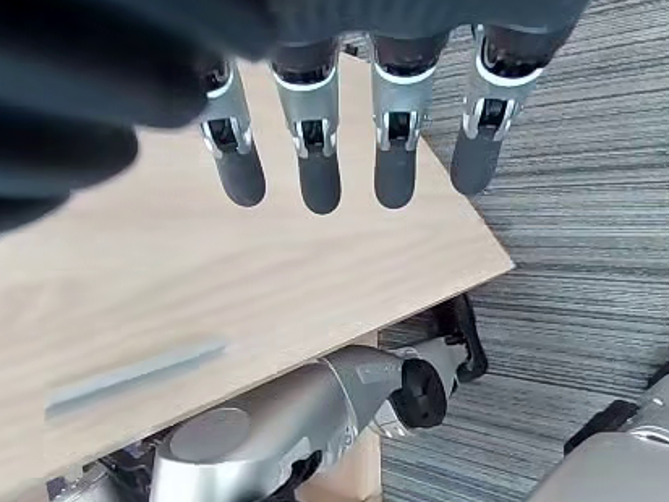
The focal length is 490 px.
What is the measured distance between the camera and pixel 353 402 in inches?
18.10

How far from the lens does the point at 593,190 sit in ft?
2.389

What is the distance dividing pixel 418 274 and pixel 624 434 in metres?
0.322

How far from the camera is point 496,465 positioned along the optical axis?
34.12 inches

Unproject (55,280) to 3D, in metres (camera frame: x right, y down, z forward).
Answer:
(-0.181, 0.020, 0.322)

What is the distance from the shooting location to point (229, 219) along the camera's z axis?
1.451ft

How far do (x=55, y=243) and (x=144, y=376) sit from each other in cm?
10.6

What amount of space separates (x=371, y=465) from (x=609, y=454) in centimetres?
80.0

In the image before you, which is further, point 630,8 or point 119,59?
point 630,8

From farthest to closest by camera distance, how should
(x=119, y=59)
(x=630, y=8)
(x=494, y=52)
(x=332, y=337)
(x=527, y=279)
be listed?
1. (x=527, y=279)
2. (x=630, y=8)
3. (x=332, y=337)
4. (x=494, y=52)
5. (x=119, y=59)

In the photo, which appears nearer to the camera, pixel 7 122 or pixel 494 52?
pixel 7 122

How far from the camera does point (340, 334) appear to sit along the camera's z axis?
0.469 meters

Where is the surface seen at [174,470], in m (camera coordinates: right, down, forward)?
(-0.114, 0.155, 0.332)

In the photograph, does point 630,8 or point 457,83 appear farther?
point 457,83

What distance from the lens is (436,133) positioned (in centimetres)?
86.0

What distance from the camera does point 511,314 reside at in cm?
82.1

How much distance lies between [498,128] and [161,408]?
28.8 centimetres

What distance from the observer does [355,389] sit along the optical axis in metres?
0.469

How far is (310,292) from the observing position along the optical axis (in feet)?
1.543

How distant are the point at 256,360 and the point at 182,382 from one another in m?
0.068

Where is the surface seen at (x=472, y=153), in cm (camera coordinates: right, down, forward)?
(4.4, -3.1, 16.3)

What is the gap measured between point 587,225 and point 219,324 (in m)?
0.592

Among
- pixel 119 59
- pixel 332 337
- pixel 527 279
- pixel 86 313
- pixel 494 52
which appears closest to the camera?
pixel 119 59
